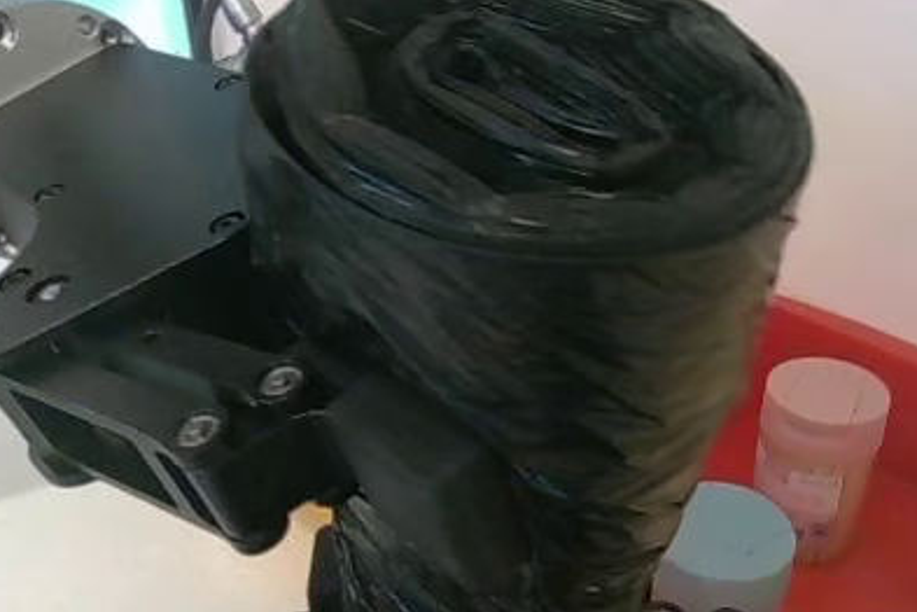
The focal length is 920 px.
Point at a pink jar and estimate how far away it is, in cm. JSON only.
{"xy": [822, 423], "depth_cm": 36.7}
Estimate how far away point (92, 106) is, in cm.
16.4
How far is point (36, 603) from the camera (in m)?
0.422
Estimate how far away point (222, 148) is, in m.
0.135
